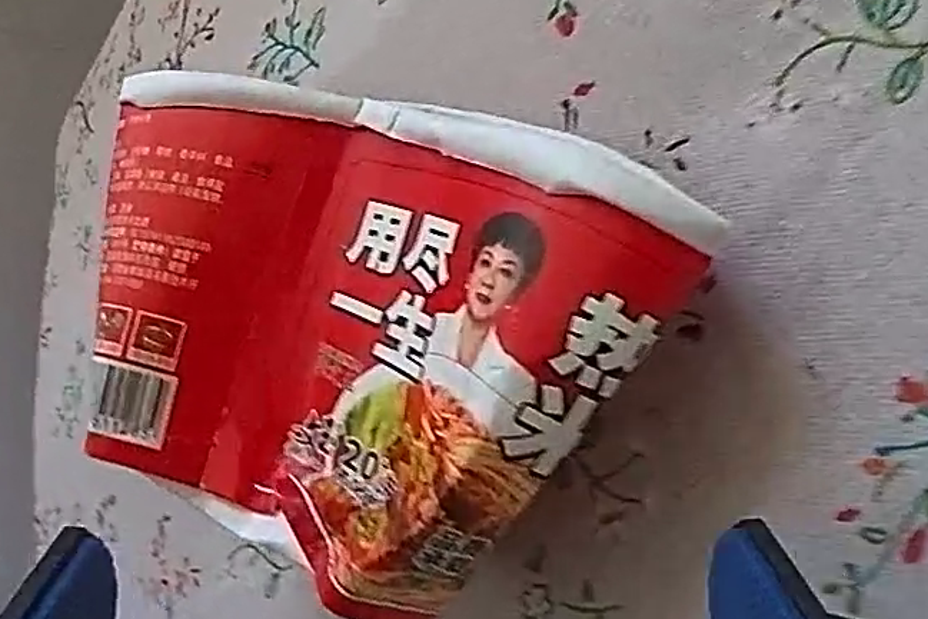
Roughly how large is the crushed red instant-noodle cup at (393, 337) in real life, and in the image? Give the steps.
Actual size ≈ 9.2 cm
Opposite edges: (349, 616), (430, 107)
Apparent size = √((430 - 349)² + (616 - 107)²) = 515 px
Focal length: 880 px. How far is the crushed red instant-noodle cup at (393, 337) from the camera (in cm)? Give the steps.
Depth = focal length · actual size / apparent size = 880 · 9.2 / 515 = 15.7 cm
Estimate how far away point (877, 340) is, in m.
0.123
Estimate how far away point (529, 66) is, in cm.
18.2
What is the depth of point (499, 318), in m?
0.134
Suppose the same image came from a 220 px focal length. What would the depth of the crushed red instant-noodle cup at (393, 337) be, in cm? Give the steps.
Depth = focal length · actual size / apparent size = 220 · 9.2 / 515 = 3.9 cm
